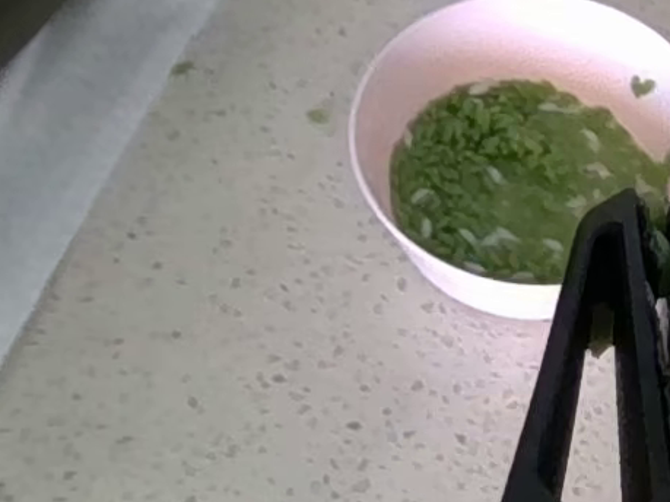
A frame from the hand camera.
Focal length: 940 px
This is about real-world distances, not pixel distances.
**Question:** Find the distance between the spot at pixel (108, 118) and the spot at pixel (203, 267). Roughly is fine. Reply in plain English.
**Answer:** Close to 8 cm.

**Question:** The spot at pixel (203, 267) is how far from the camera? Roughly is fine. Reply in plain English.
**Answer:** Roughly 37 cm.

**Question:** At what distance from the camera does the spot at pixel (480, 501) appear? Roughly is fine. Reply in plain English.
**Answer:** Estimated at 31 cm.

